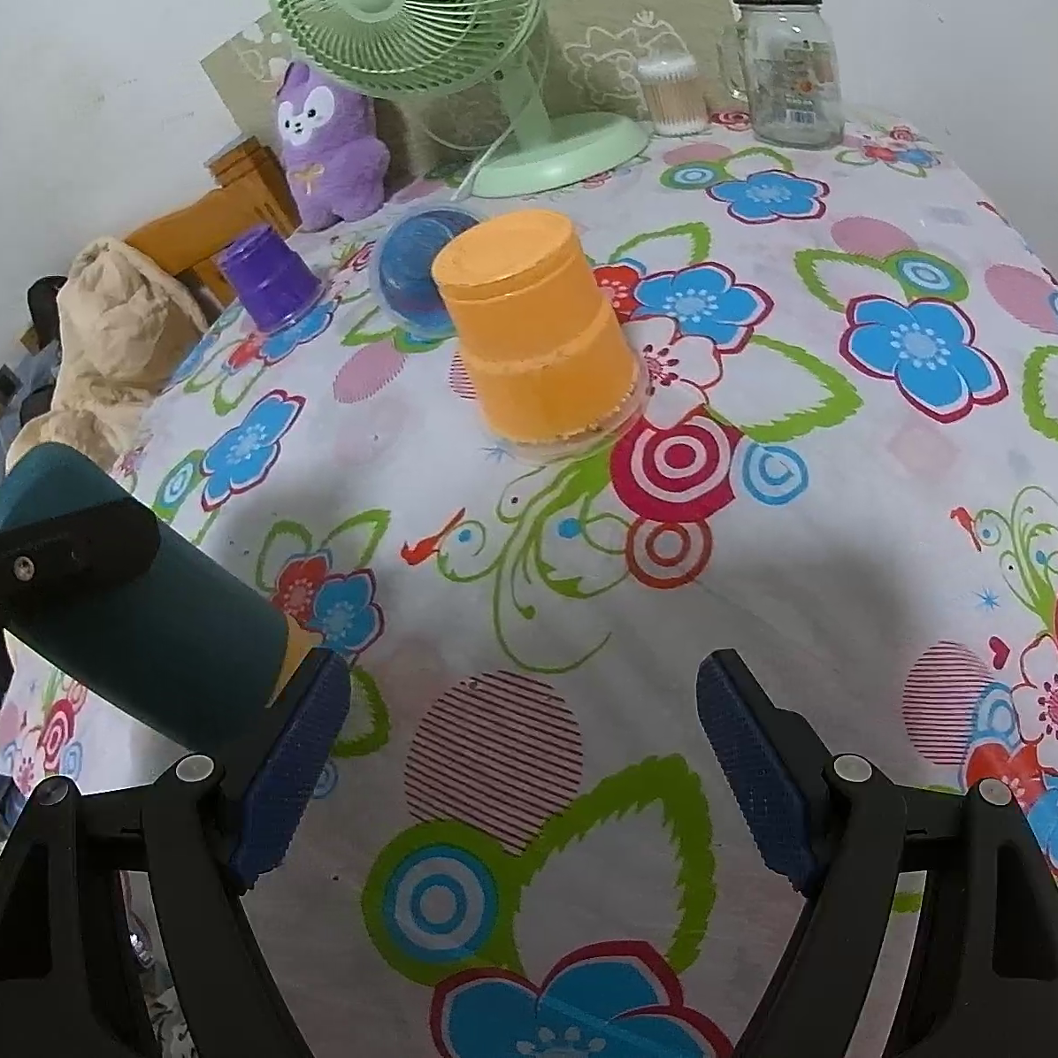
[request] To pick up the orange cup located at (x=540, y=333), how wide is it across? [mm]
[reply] 59 mm.
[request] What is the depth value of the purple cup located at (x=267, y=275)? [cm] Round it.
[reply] 36 cm.
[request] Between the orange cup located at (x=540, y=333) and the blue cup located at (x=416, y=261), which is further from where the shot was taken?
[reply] The blue cup.
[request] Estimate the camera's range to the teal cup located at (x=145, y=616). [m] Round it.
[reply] 0.11 m.
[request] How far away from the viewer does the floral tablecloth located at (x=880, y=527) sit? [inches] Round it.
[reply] 6 in.
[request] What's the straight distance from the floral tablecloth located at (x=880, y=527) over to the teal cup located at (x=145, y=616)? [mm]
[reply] 218 mm.
